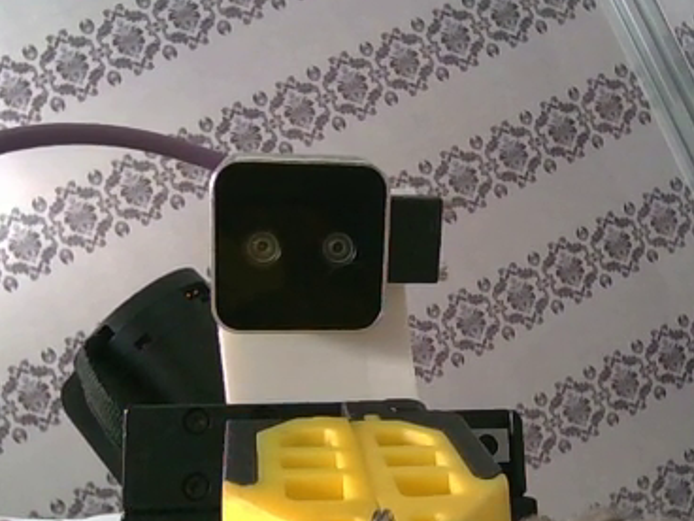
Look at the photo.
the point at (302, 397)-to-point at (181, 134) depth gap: 0.55 m.
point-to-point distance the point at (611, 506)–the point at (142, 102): 0.64 m.
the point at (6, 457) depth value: 0.72 m.
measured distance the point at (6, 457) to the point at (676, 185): 0.74 m.
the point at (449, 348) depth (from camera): 0.76 m.
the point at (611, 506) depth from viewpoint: 0.77 m.
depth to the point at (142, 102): 0.75 m.
